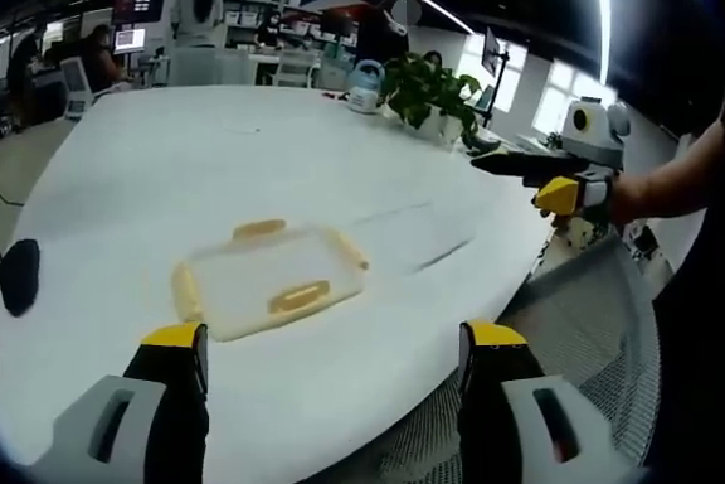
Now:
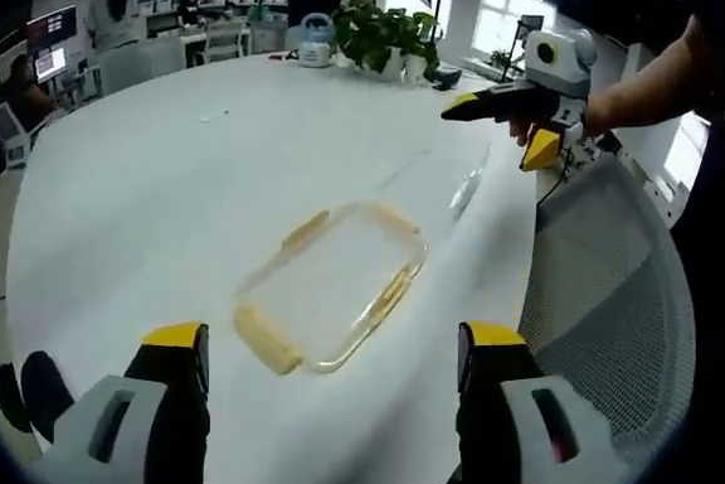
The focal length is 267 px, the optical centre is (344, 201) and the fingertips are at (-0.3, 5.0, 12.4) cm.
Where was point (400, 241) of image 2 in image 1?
[341, 266]
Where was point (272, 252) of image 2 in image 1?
[225, 241]
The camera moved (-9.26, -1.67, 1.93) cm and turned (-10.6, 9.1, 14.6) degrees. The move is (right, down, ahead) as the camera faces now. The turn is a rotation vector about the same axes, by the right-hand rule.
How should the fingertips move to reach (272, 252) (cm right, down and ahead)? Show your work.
Same point in image 1: (225, 241)
Lens distortion: small
Without the rotation = (225, 241) rotated by (10.6, -9.1, -14.6) degrees = (183, 229)
Parallax in x = 183 - 272 = -89 px
Pixels from centre = 183 - 344 = -161 px
Depth = (focal length * move right - pixels from centre * move ahead) / parallax = (267 * (-9.26) - (-161) * 1.93) / (-89) = (-2472.42 - (-310.73)) / (-89) = -2161.69 / (-89) = 24.3 cm
Right of the camera ≈ -6.8 cm
Down from the camera ≈ 4.8 cm
From the fingertips = (right, down, depth) - fingertips = (-6.8, 4.8, 24.3) - (-0.3, 5.0, 12.4) = (-6.5, -0.2, 11.9) cm
Between the fingers? no
